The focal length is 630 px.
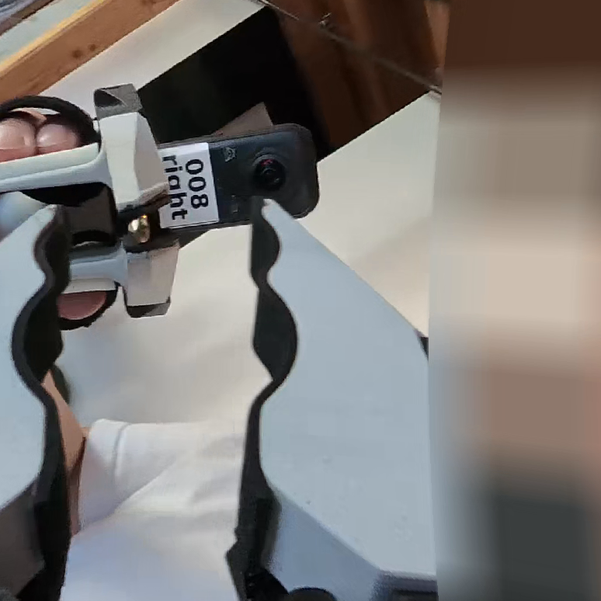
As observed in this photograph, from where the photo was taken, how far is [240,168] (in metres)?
0.295

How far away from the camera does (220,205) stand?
11.75 inches

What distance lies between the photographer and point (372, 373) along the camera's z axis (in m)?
0.092

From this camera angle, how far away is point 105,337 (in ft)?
11.260

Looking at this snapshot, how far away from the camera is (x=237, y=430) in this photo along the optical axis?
421 millimetres
